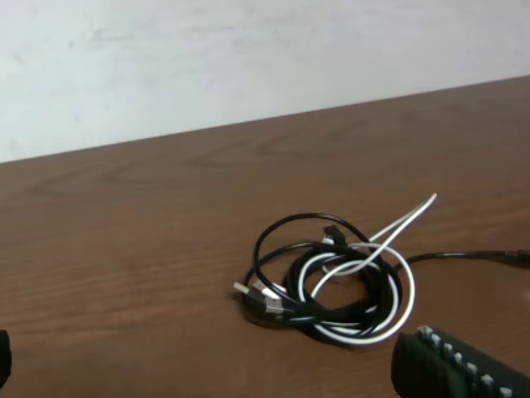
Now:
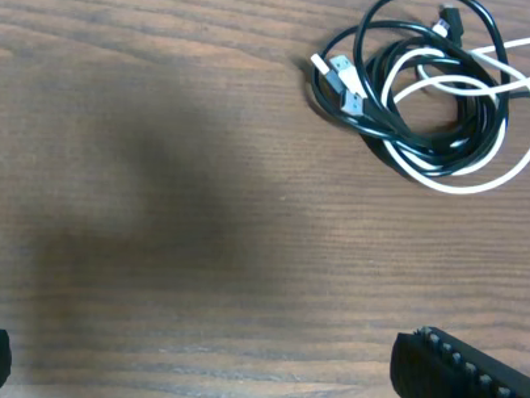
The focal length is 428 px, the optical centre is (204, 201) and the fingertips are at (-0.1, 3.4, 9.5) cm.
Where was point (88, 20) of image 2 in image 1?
[70, 315]
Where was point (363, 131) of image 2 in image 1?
[293, 323]
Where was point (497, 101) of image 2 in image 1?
[379, 268]
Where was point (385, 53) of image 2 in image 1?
[291, 268]
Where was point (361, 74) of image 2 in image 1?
[270, 283]
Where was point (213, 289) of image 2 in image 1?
out of view
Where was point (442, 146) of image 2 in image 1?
[358, 313]
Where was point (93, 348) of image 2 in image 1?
out of view
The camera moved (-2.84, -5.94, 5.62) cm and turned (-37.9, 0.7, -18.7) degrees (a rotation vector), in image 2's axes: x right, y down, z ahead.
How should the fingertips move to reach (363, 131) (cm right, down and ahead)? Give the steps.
In image 1: (293, 323)
Lens distortion: small
With the camera's turn undone = (293, 323) rotated by (37.9, -0.7, 18.7) degrees = (292, 56)
Disparity in y = 56 - 131 = -75 px
Pixels from centre = 56 - 201 = -145 px
Depth = (focal length * move down - pixels from centre * move ahead) / disparity = (428 * (-5.94) - (-145) * 5.62) / (-75) = (-2542.32 - (-814.9)) / (-75) = -1727.42 / (-75) = 23.0 cm
Right of the camera = (x - centre x) * depth / focal length = (363 - 204) * 23.0 / 428 = 8.5 cm
Down from the camera = (y - centre y) * depth / focal length = (131 - 201) * 23.0 / 428 = -3.8 cm
Offset = (right, down, depth) - fingertips = (8.5, -3.8, 23.0) - (-0.1, 3.4, 9.5) = (8.6, -7.2, 13.5) cm
Would closing now pinch that exact spot? no
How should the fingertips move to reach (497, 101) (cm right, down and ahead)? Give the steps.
In image 1: (379, 268)
Lens distortion: small
With the camera's turn undone = (379, 268) rotated by (37.9, -0.7, 18.7) degrees = (403, 31)
Disparity in x = 403 - 497 = -94 px
Pixels from centre = 403 - 204 = 199 px
Depth = (focal length * move right - pixels from centre * move ahead) / disparity = (428 * (-2.84) - 199 * 5.62) / (-94) = (-1215.52 - 1118.38) / (-94) = -2333.9 / (-94) = 24.8 cm
Right of the camera ~ 17.2 cm
Down from the camera ~ -5.9 cm
Offset = (right, down, depth) - fingertips = (17.2, -5.9, 24.8) - (-0.1, 3.4, 9.5) = (17.3, -9.3, 15.3) cm
Would closing now pinch that exact spot? no
